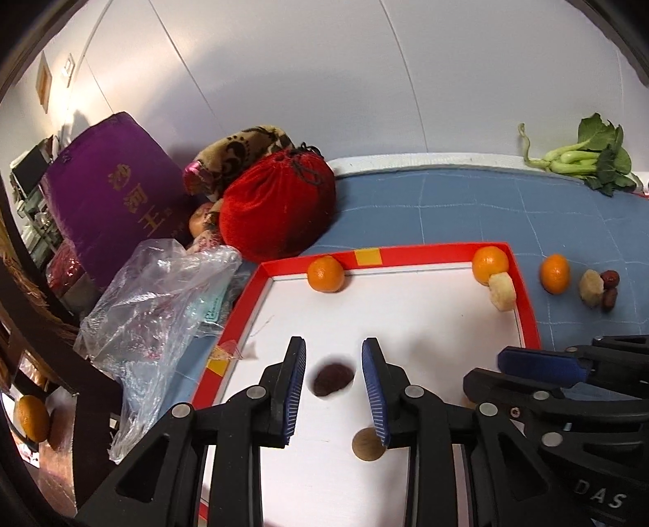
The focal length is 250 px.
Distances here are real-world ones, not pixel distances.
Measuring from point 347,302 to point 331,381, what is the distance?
0.257 feet

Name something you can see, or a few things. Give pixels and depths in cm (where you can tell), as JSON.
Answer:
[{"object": "red velvet bag", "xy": [279, 207], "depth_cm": 28.3}, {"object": "purple box", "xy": [115, 178]}, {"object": "red-rimmed tray", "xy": [426, 254], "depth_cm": 21.9}, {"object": "blurred dark red date", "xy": [332, 379], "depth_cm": 18.3}, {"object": "plastic bag", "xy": [160, 293], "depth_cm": 27.0}]

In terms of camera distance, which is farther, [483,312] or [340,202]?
[340,202]

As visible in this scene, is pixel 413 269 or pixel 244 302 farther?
pixel 244 302

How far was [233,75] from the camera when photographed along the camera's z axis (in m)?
0.352

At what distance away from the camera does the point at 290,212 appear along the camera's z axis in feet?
0.931

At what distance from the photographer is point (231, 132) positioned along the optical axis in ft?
1.515

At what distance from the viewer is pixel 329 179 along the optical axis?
0.312 metres

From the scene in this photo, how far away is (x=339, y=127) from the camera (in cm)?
39.0

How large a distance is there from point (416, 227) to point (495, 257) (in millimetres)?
107

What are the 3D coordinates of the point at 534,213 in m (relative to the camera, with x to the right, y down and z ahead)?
(0.243, -0.063, 0.213)

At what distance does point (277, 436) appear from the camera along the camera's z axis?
0.209ft

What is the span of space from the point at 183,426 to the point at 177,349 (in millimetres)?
236

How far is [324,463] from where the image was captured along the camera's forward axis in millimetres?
133

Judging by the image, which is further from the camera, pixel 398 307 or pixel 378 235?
pixel 378 235

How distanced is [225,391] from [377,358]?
17.7 cm

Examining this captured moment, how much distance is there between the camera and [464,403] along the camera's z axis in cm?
13.1

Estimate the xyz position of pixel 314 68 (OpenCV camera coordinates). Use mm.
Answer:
(-18, -314, 314)
